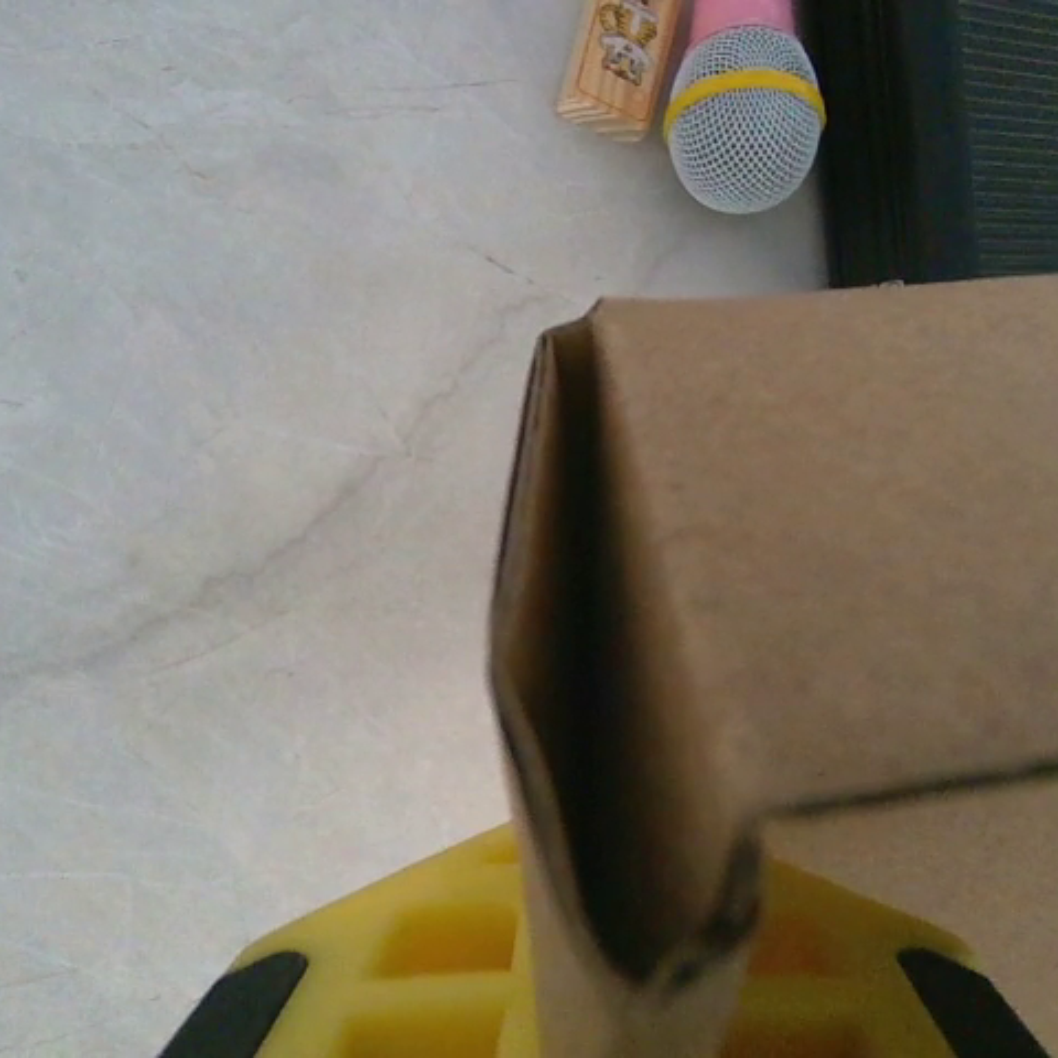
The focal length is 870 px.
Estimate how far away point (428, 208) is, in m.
0.272
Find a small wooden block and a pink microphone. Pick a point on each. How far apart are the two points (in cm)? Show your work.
Small wooden block: at (613, 82), depth ≈ 28.1 cm
Pink microphone: at (746, 115), depth ≈ 26.4 cm
Offset across the image ≈ 4.4 cm
Depth offset = 28.1 − 26.4 = 1.7 cm
Straight-line distance = √(offset across the image² + depth offset²) = √(4.4² + 1.7²) = 4.7 cm
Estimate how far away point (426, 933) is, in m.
0.071
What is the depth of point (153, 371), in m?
0.243
